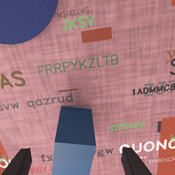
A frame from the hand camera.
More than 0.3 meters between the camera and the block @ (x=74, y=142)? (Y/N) N
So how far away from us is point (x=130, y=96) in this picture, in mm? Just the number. 175
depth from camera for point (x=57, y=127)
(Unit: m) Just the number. 0.142
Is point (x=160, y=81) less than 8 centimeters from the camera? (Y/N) N
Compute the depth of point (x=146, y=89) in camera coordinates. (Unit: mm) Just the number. 172
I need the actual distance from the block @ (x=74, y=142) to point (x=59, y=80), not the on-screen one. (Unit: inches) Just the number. 2.5
